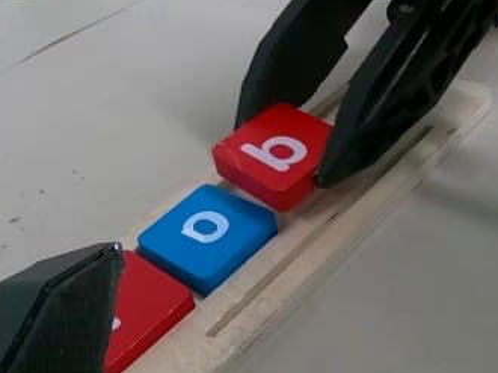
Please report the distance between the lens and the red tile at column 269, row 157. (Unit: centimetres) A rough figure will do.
The depth is 17 centimetres.

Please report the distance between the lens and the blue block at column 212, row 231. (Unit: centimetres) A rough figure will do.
The depth is 18 centimetres.

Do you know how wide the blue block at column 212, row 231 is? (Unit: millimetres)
I'd put it at 32 millimetres.

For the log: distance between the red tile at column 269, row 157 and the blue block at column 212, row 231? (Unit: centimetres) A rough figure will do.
It comes to 3 centimetres.

